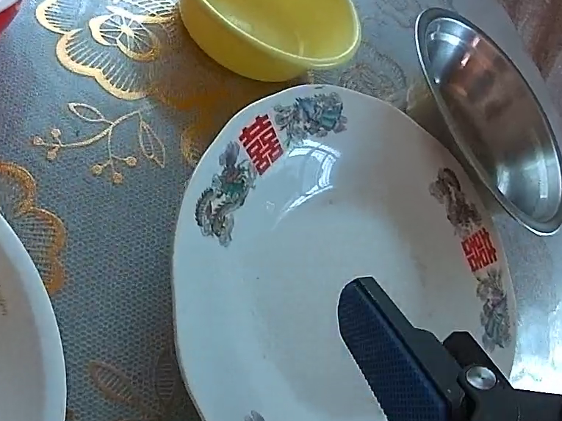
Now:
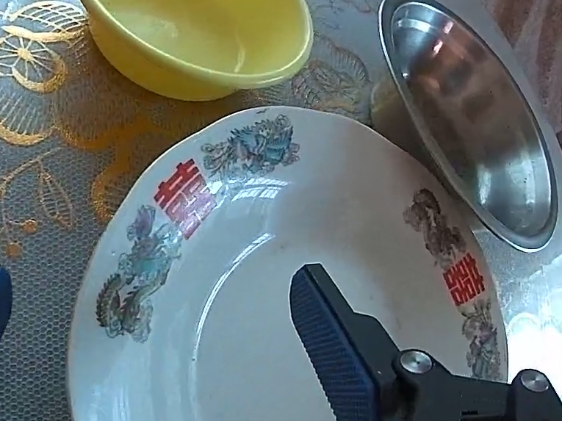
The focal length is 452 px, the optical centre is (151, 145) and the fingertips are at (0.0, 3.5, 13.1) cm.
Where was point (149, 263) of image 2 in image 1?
[233, 187]
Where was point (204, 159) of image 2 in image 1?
[275, 116]
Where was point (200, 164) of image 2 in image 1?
[272, 120]
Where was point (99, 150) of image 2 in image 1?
[187, 110]
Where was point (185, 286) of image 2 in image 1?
[256, 214]
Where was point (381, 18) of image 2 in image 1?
[417, 30]
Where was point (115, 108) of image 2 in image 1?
[200, 80]
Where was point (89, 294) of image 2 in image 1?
[189, 201]
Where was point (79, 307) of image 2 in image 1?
[181, 211]
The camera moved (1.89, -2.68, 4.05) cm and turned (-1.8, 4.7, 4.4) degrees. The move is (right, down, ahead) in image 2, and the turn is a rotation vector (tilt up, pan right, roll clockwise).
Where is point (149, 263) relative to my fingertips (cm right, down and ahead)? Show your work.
Same point in image 1: (233, 187)
Lens distortion: small
Without the rotation = (233, 187) rotated by (1.8, -4.7, -4.4) degrees = (197, 167)
Disparity in y = 167 - 263 = -96 px
Pixels from centre = 167 - 145 = 22 px
Depth = (focal length · move down - pixels from centre · move ahead) / disparity = (452 · (-2.68) - 22 · 4.05) / (-96) = (-1211.36 - 89.1) / (-96) = -1300.46 / (-96) = 13.5 cm
Right of the camera = (x - centre x) · depth / focal length = (149 - 151) · 13.5 / 452 = -0.1 cm
Down from the camera = (y - centre y) · depth / focal length = (263 - 145) · 13.5 / 452 = 3.5 cm
From the fingertips = (right, down, depth) - fingertips = (-0.1, 3.5, 13.5) - (0.0, 3.5, 13.1) = (-0.1, 0.0, 0.4) cm
Between the fingers? yes
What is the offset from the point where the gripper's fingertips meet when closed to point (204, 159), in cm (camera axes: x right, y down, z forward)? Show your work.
Same point in image 1: (275, 116)
Lens distortion: small
Without the rotation = (275, 116) rotated by (1.8, -4.7, -4.4) degrees = (233, 95)
Disparity in y = 95 - 159 = -64 px
Pixels from centre = 95 - 145 = -50 px
Depth = (focal length · move down - pixels from centre · move ahead) / disparity = (452 · (-2.68) - (-50) · 4.05) / (-64) = (-1211.36 - (-202.5)) / (-64) = -1008.86 / (-64) = 15.8 cm
Right of the camera = (x - centre x) · depth / focal length = (204 - 151) · 15.8 / 452 = 1.9 cm
Down from the camera = (y - centre y) · depth / focal length = (159 - 145) · 15.8 / 452 = 0.5 cm
From the fingertips = (right, down, depth) - fingertips = (1.9, 0.5, 15.8) - (0.0, 3.5, 13.1) = (1.9, -3.0, 2.7) cm
Between the fingers? no
